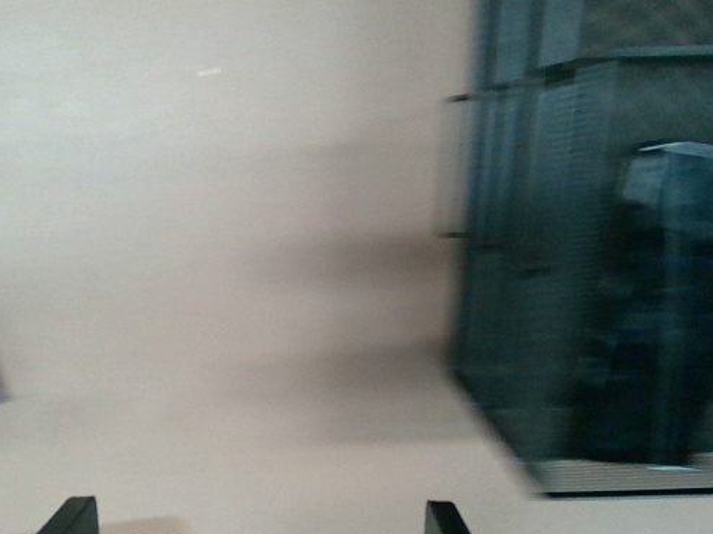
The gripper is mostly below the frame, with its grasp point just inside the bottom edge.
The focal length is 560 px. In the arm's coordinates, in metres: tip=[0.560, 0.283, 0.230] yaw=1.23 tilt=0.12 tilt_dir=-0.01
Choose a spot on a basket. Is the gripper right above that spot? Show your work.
Basket: pixel (517, 253)
Where the gripper would land: (271, 320)
Error right in the image ≈ 0.128 m
Error up in the image ≈ 0.059 m
Image right, in the arm's axes = (cos(yaw), sin(yaw)) = (cos(1.23), sin(1.23)) = (0.334, 0.942)
Image up, in the arm's axes = (-sin(yaw), cos(yaw)) = (-0.942, 0.334)
Move = error right · image right + error up · image up = 0.128 · (0.334, 0.942) + 0.059 · (-0.942, 0.334) = (-0.013, 0.140) m
New position = tip + move = (0.560, 0.283) + (-0.013, 0.140) = (0.547, 0.423) m
Length of the move = √((-0.013)² + 0.140²) = 0.141 m
Lined up (within 0.02 m)? 0.141 ≥ 0.02, so no
